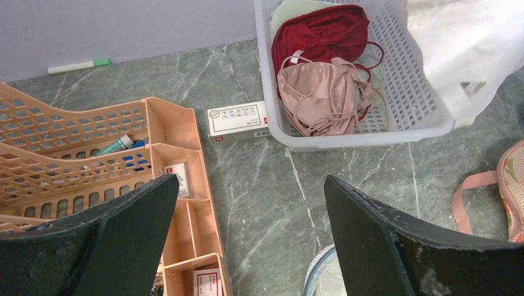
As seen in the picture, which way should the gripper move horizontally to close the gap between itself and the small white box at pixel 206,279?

Left.

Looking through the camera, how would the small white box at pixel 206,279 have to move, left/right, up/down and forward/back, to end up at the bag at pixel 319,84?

Right 17.1 cm / up 28.3 cm / forward 10.4 cm.

